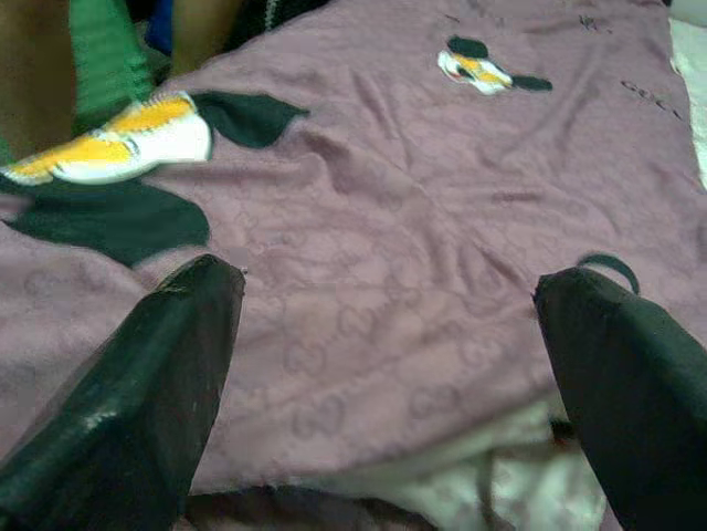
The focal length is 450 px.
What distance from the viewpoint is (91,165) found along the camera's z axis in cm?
28.2

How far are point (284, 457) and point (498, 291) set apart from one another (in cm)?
17.7

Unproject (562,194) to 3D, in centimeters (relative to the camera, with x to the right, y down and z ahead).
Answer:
(16.5, -5.3, 35.5)

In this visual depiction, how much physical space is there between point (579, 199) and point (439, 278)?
0.543 ft

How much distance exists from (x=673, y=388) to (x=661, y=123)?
0.577m

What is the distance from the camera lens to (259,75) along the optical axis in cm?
41.7

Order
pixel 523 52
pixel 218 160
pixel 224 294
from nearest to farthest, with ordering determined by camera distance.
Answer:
pixel 224 294 < pixel 218 160 < pixel 523 52

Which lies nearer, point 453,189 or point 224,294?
point 224,294

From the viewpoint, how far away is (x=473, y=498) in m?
0.175

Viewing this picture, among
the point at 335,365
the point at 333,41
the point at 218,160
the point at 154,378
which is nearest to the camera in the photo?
the point at 154,378

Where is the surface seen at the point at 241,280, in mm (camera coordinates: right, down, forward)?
(-26, 4, 106)

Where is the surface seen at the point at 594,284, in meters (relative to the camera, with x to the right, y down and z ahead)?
(0.046, 0.004, 0.085)

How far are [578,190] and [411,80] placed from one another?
8.13 inches

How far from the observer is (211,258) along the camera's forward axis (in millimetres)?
95

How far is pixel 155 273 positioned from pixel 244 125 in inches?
6.46

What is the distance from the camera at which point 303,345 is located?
6.64 inches

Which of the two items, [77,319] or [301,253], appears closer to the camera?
[77,319]

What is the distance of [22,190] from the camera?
0.845 feet

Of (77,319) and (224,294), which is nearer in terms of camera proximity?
(224,294)

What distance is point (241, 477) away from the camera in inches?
5.36

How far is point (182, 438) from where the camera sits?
0.070 metres

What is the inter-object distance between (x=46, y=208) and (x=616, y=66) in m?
0.686

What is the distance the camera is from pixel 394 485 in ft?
0.553
